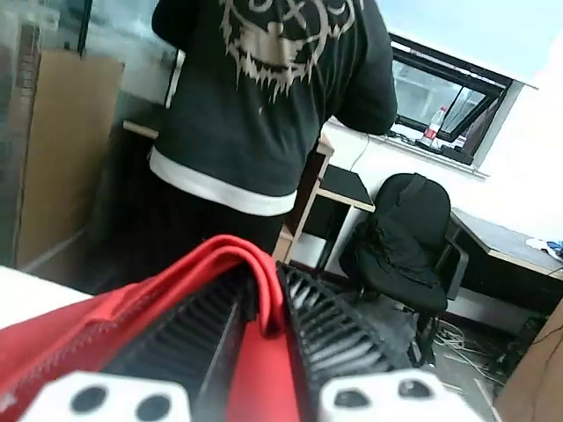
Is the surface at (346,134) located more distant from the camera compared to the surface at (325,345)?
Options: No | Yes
Yes
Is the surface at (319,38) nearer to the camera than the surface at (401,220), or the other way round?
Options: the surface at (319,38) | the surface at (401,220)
the surface at (319,38)
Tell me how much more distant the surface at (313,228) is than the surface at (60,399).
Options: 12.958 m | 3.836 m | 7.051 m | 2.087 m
2.087 m
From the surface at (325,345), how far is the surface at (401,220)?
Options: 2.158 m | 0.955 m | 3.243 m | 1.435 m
2.158 m
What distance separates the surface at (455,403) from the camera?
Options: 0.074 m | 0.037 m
0.074 m
